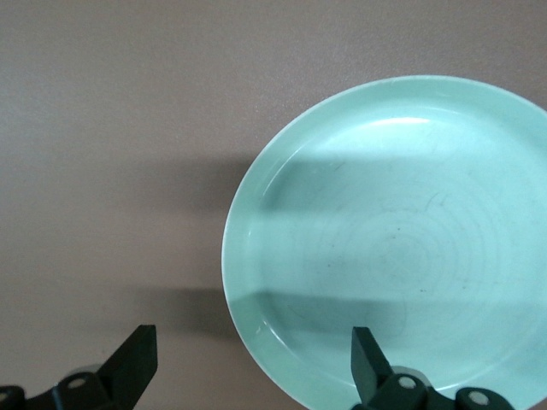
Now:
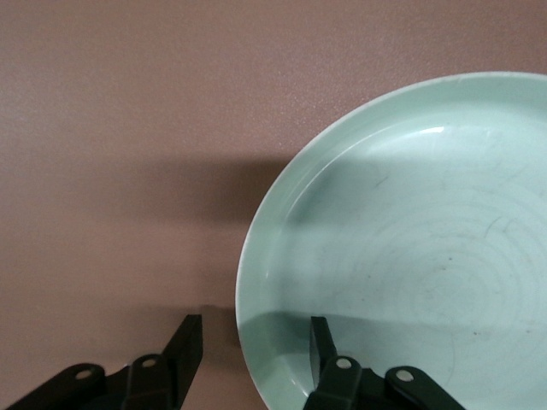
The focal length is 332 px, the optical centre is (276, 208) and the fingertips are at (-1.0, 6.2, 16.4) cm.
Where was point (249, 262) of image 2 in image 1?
[230, 249]
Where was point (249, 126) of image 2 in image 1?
[231, 123]
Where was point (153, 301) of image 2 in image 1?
[157, 282]
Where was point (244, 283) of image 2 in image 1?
[228, 267]
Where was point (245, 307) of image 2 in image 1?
[232, 287]
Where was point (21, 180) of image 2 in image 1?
[41, 174]
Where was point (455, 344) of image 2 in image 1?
[405, 300]
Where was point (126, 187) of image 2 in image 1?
[130, 178]
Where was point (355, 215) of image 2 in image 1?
[319, 195]
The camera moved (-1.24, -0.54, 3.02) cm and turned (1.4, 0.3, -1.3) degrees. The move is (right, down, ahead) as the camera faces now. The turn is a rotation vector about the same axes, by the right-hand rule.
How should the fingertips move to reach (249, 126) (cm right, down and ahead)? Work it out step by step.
In image 1: (231, 123)
Lens distortion: small
Without the rotation = (231, 123) rotated by (-1.4, -0.3, 1.3) degrees = (231, 131)
Parallax in x = 231 − 249 = -18 px
Pixels from centre = 231 − 276 = -45 px
Depth = (focal length × move right − pixels from centre × move ahead) ÷ parallax = (332 × (-1.24) − (-45) × 3.02) ÷ (-18) = (-411.68 − (-135.9)) ÷ (-18) = -275.78 ÷ (-18) = 15.3 cm
Right of the camera = (x − centre x) × depth ÷ focal length = (249 − 276) × 15.3 ÷ 332 = -1.2 cm
Down from the camera = (y − centre y) × depth ÷ focal length = (126 − 208) × 15.3 ÷ 332 = -3.8 cm
From the fingertips = (right, down, depth) − fingertips = (-1.2, -3.8, 15.3) − (-1.0, 6.2, 16.4) = (-0.2, -10.0, -1.1) cm
Between the fingers? no
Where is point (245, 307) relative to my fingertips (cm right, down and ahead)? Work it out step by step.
In image 1: (232, 287)
Lens distortion: small
Without the rotation = (232, 287) rotated by (-1.4, -0.3, 1.3) degrees = (228, 295)
Parallax in x = 228 − 245 = -17 px
Pixels from centre = 228 − 276 = -48 px
Depth = (focal length × move right − pixels from centre × move ahead) ÷ parallax = (332 × (-1.24) − (-48) × 3.02) ÷ (-17) = (-411.68 − (-144.96)) ÷ (-17) = -266.72 ÷ (-17) = 15.7 cm
Right of the camera = (x − centre x) × depth ÷ focal length = (245 − 276) × 15.7 ÷ 332 = -1.5 cm
Down from the camera = (y − centre y) × depth ÷ focal length = (307 − 208) × 15.7 ÷ 332 = 4.7 cm
From the fingertips = (right, down, depth) − fingertips = (-1.5, 4.7, 15.7) − (-1.0, 6.2, 16.4) = (-0.5, -1.5, -0.7) cm
Between the fingers? maybe
